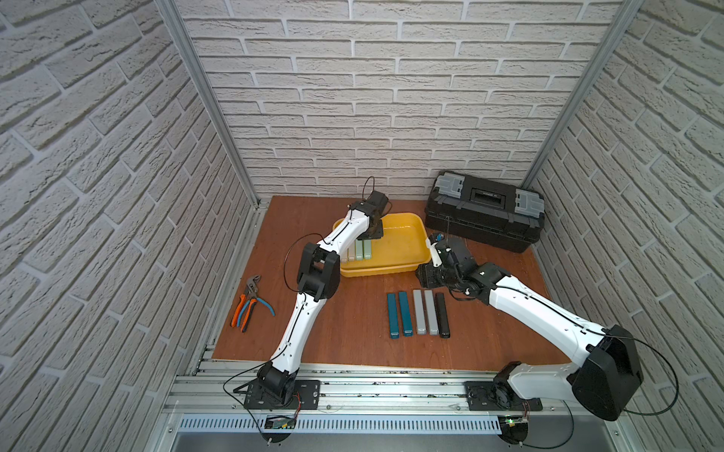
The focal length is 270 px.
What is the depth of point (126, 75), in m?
0.60
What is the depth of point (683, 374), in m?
0.59
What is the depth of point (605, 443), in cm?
71.6
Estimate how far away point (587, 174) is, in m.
0.86
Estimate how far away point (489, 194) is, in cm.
102.0
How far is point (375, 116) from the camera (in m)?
0.96
